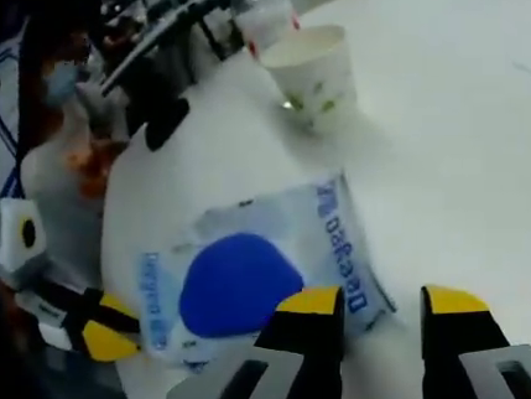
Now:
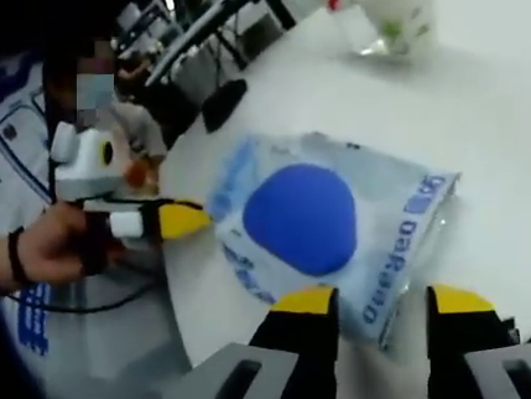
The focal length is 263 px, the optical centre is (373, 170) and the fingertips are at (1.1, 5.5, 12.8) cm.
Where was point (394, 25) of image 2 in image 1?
[296, 98]
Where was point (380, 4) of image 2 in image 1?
[284, 72]
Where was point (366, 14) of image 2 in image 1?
[273, 78]
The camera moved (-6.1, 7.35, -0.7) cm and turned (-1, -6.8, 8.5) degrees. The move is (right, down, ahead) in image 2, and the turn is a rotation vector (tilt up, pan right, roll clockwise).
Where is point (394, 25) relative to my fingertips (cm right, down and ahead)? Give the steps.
In image 1: (296, 98)
Lens distortion: too large to triangulate
Depth by eye ~ 20.1 cm
Right of the camera ~ 1.8 cm
Down from the camera ~ -12.5 cm
Offset = (right, down, depth) - fingertips = (1.8, -12.5, 20.1) - (1.1, 5.5, 12.8) = (0.7, -18.0, 7.3) cm
Between the fingers? no
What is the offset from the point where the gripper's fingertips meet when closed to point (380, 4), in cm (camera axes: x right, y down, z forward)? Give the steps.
In image 1: (284, 72)
Lens distortion: too large to triangulate
Depth by eye ~ 18.4 cm
Right of the camera ~ 0.6 cm
Down from the camera ~ -13.6 cm
Offset = (right, down, depth) - fingertips = (0.6, -13.6, 18.4) - (1.1, 5.5, 12.8) = (-0.5, -19.1, 5.6) cm
Between the fingers? no
